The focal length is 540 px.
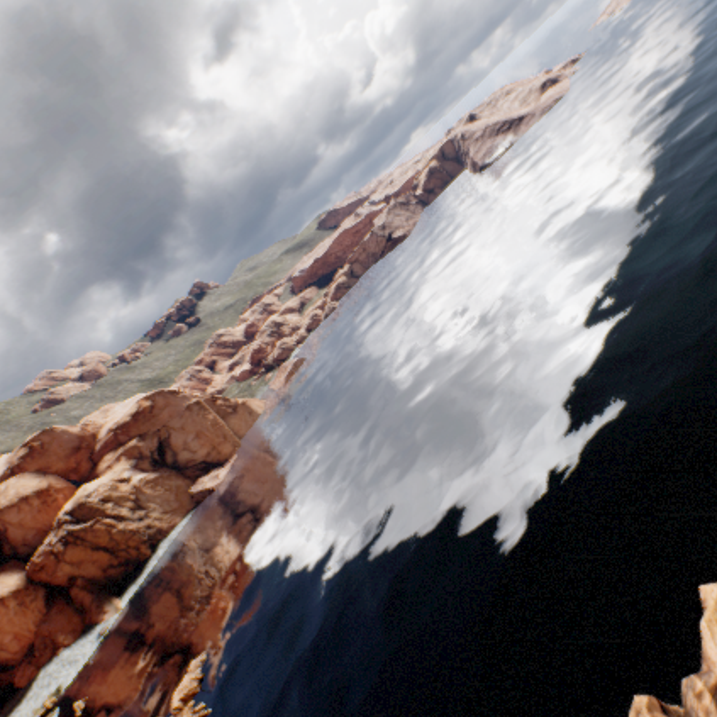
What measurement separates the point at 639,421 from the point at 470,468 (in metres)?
14.9

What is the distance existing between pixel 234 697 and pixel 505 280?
171ft

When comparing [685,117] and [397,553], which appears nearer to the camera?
[397,553]

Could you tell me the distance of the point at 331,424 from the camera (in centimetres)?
7882

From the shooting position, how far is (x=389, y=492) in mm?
50876

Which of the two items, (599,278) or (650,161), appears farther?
(650,161)

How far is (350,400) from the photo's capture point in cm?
8039

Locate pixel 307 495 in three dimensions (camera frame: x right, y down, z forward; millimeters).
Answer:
(-5631, 16320, 65862)

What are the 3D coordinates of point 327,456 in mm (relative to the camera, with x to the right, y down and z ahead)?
(-3482, 12552, 70266)

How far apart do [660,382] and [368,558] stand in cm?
2687

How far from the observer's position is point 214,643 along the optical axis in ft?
184

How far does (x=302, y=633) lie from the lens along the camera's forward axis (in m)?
45.1

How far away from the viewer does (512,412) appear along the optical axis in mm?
44173

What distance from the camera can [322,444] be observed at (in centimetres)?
7519

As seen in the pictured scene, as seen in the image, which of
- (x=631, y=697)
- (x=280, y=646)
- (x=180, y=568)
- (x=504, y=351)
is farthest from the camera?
(x=180, y=568)

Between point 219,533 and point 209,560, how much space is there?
5.73 meters

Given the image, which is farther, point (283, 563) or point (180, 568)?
point (180, 568)

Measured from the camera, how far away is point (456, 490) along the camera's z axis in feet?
139

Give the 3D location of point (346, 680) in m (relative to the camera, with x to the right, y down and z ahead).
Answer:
(-0.58, 21.40, 36.59)

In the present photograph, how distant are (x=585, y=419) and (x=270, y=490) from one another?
52.0 m

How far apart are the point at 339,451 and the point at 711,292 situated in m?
45.6

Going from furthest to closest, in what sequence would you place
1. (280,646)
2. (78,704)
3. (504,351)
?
(78,704)
(504,351)
(280,646)

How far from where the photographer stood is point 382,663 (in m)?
35.0
